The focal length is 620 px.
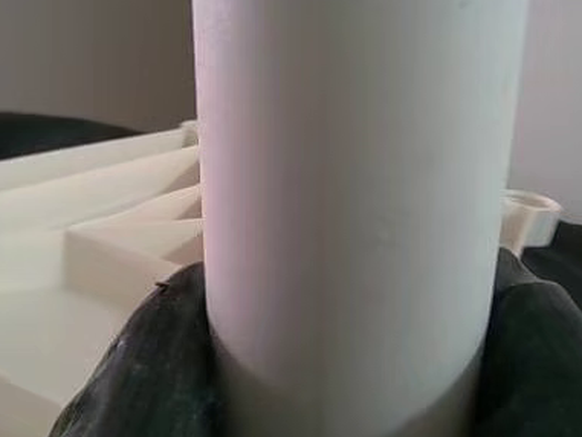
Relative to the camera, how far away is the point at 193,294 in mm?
76

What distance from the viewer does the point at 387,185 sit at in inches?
2.39

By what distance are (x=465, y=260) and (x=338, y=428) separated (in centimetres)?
2.3

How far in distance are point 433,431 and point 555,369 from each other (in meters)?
0.015

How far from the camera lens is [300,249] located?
0.063 meters

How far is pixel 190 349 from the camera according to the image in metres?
0.068

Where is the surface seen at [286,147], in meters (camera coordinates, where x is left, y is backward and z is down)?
(0.001, -0.061, -0.007)

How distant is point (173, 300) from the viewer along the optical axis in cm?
7.4

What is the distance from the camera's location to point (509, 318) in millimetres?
71

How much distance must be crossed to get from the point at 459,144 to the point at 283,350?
2.8 centimetres

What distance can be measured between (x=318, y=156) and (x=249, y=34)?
0.045ft

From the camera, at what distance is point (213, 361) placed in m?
0.072

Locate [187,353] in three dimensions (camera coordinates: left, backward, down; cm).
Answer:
(1.1, -6.7, 1.5)

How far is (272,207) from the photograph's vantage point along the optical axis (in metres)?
0.063

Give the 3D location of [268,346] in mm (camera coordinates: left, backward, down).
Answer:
(3, -67, 14)

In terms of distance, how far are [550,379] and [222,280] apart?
0.117 ft

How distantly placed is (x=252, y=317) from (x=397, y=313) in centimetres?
1.6

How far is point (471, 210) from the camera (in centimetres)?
6.5
